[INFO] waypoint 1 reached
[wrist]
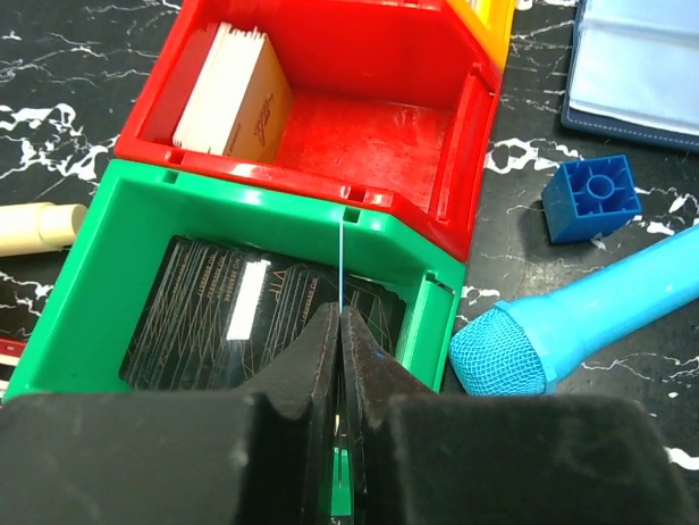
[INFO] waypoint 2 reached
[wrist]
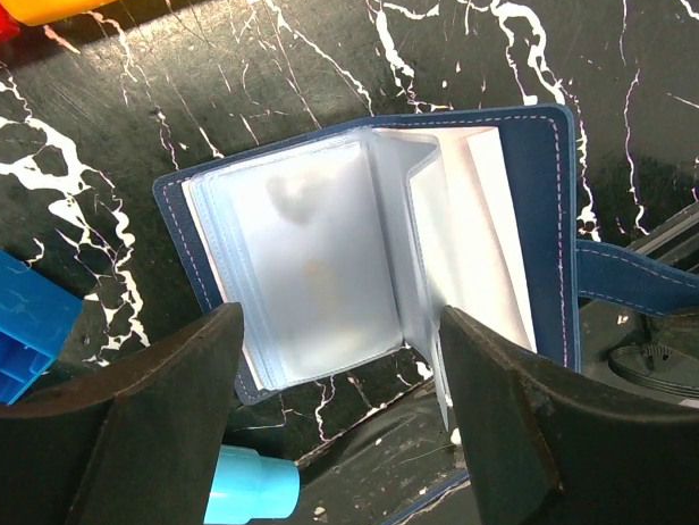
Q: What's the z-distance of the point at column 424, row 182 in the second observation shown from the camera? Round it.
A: It's about 13 cm away.
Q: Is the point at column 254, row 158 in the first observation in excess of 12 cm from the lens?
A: Yep
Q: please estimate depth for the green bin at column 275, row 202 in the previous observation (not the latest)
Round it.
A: That's 20 cm.
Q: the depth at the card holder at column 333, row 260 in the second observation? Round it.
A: I'd estimate 18 cm.
